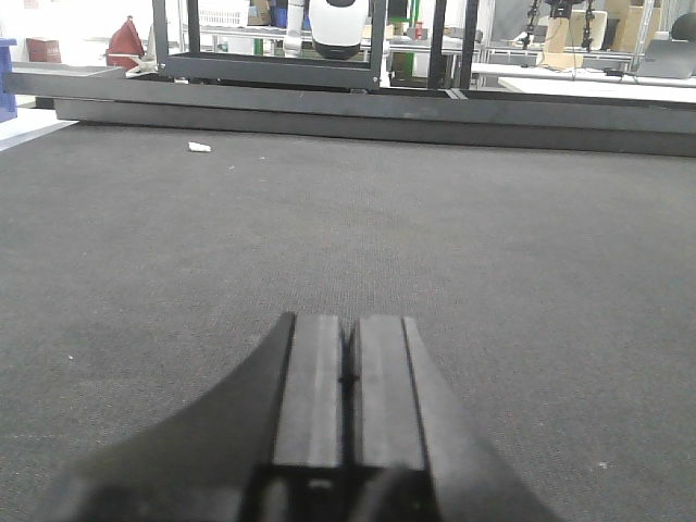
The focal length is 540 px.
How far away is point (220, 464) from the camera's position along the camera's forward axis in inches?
2.56

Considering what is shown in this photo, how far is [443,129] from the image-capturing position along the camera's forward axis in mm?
956

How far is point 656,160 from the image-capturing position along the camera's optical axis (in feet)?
3.026

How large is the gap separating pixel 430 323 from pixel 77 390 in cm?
23.8

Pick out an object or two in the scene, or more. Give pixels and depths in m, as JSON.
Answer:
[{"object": "white scrap", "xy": [199, 147], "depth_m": 0.826}, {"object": "desk", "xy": [522, 251], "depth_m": 0.538}]

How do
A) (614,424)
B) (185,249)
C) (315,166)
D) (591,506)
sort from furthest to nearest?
1. (315,166)
2. (185,249)
3. (614,424)
4. (591,506)

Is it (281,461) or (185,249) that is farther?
(185,249)

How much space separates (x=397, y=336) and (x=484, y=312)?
1.095ft

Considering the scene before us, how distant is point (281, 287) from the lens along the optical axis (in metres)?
0.441

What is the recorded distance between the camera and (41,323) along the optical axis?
1.228ft

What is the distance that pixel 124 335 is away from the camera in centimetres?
36.7

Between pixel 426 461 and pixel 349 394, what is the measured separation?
0.019 m

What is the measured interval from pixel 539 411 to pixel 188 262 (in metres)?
0.303

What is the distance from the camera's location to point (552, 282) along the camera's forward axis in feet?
1.568

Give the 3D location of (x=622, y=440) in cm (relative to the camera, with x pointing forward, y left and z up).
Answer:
(30.0, -15.8, -11.3)

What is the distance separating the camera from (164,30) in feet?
5.157

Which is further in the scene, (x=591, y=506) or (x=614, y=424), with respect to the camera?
(x=614, y=424)

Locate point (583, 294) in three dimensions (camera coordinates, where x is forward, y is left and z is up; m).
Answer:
(0.460, -0.210, -0.049)
